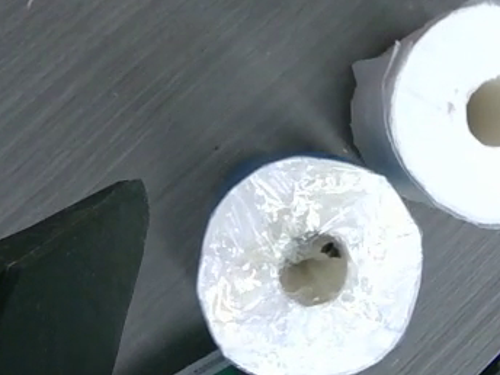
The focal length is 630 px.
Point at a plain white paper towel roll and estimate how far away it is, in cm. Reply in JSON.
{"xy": [308, 279], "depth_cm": 30.4}
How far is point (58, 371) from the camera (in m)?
0.100
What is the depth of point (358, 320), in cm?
30.2
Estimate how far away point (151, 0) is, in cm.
38.9
